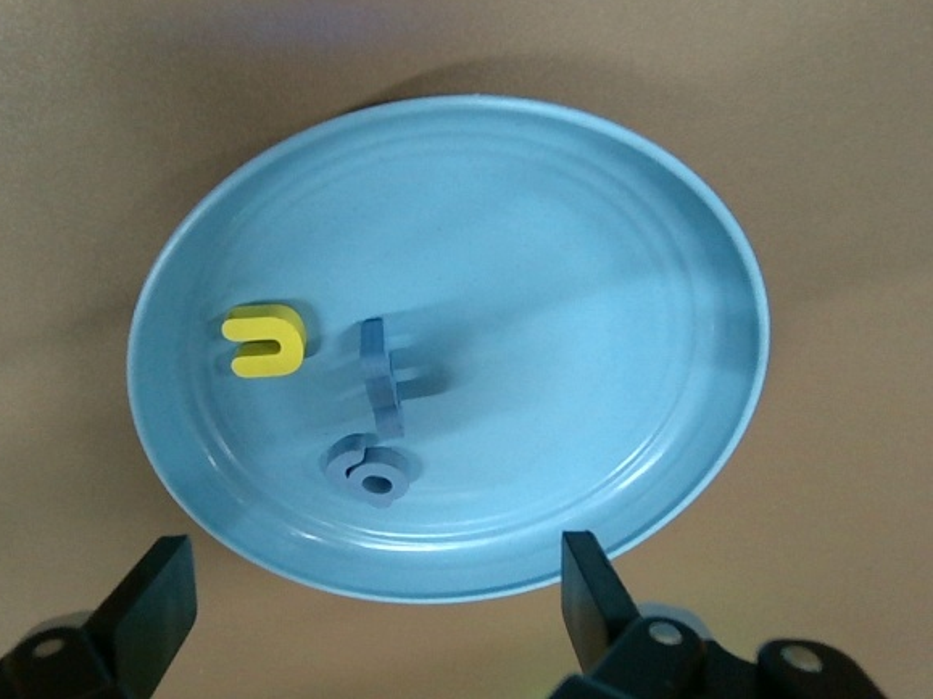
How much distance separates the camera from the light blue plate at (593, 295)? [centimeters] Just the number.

20.0

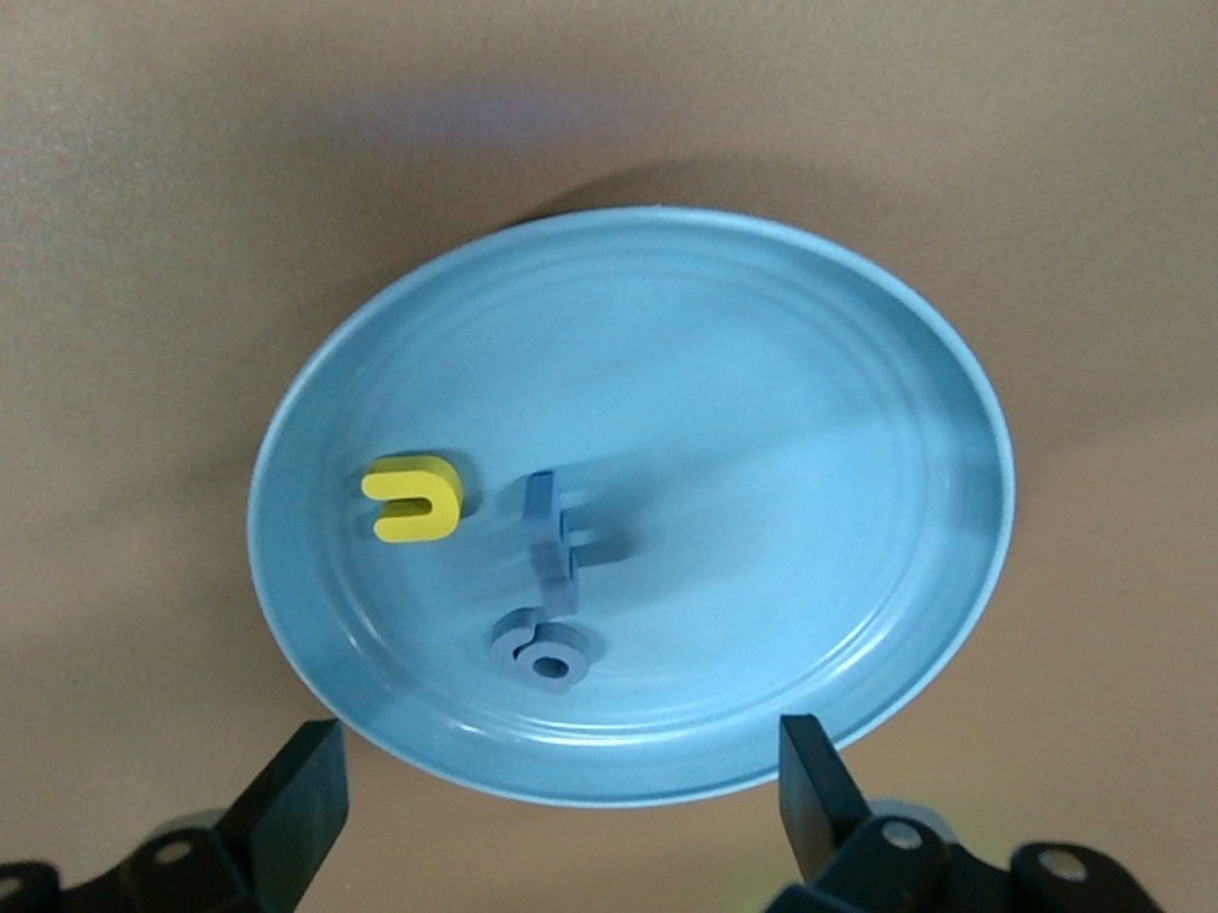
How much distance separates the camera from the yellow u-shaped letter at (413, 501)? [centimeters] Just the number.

19.9

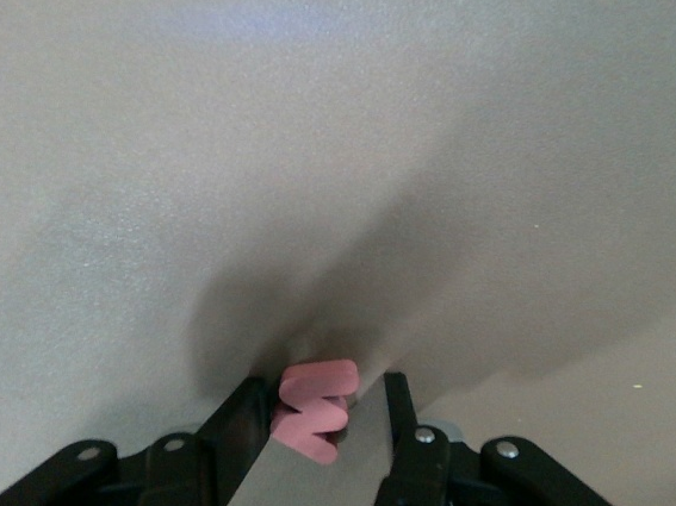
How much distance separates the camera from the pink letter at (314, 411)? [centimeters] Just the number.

14.5

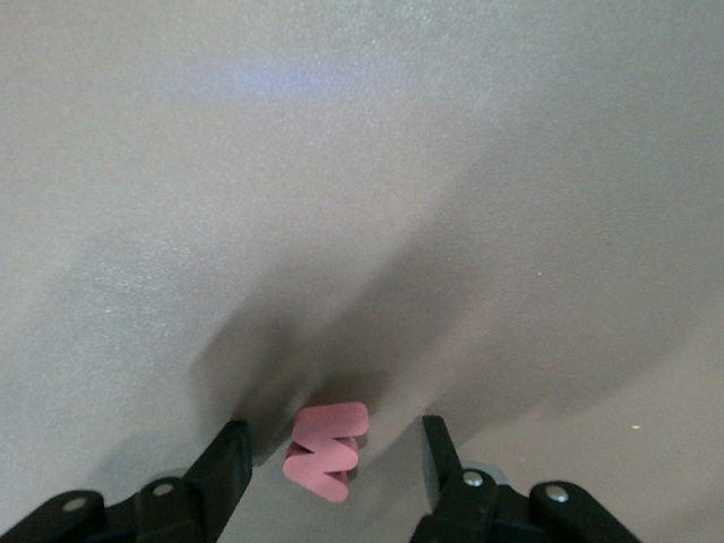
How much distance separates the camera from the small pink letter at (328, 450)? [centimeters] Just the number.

14.4

